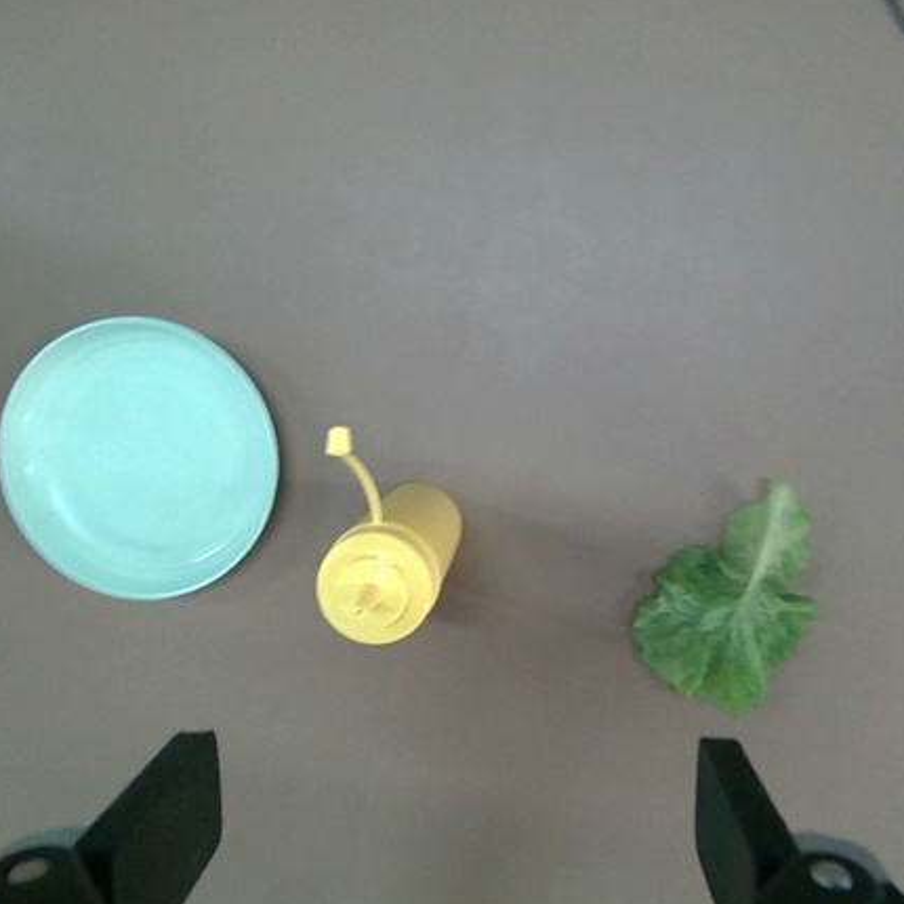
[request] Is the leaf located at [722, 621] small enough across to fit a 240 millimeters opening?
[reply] Yes.
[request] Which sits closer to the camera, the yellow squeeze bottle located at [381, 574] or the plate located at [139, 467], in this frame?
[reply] The yellow squeeze bottle.
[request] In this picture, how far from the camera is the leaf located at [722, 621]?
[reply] 57.4 centimeters.
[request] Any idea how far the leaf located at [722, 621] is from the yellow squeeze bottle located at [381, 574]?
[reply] 27.0 centimeters.
